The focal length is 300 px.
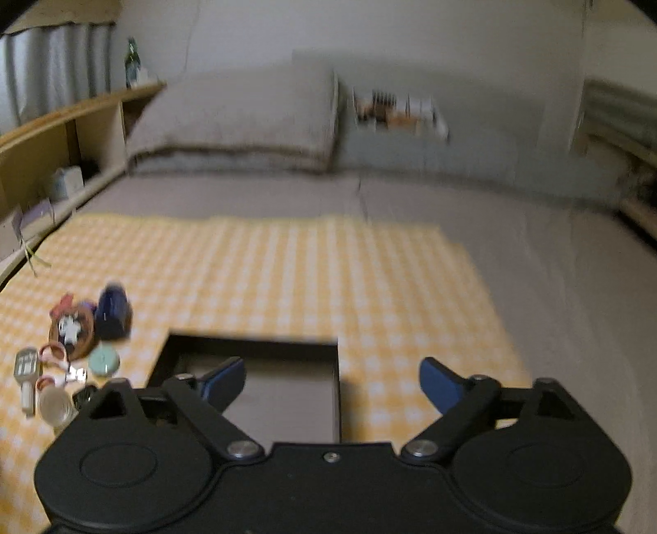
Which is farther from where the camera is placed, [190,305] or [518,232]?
[518,232]

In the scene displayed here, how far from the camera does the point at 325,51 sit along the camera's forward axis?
3.145 feet

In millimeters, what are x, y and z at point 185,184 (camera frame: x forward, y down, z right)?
(830, -310, -460)

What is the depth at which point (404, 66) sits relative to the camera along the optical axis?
99.3 centimetres

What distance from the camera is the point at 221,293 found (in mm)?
484

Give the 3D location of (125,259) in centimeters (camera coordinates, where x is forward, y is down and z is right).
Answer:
(52.4, -5.1, -43.4)

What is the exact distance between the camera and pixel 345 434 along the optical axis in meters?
0.31

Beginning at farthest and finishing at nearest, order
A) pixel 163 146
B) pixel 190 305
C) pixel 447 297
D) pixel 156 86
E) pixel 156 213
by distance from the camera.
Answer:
pixel 156 86, pixel 163 146, pixel 156 213, pixel 447 297, pixel 190 305

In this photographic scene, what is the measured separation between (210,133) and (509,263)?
907 mm

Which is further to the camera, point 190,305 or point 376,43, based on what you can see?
point 376,43

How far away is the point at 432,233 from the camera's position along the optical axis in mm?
678

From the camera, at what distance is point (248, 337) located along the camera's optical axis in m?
0.33

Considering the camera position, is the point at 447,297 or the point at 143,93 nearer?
the point at 447,297

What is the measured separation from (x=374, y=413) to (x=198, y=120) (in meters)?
0.93

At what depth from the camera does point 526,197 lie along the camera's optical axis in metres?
0.93

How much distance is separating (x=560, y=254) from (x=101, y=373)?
99.5 centimetres

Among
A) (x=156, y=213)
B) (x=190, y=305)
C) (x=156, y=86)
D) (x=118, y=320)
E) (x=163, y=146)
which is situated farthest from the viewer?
(x=156, y=86)

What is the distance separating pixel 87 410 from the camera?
0.06 metres

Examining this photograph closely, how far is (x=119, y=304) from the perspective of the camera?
391 millimetres

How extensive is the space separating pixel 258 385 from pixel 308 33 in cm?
124.8

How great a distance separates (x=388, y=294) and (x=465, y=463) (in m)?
0.46

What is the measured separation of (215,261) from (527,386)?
567 millimetres

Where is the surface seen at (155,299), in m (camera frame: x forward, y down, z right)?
(0.457, 0.026, -0.306)
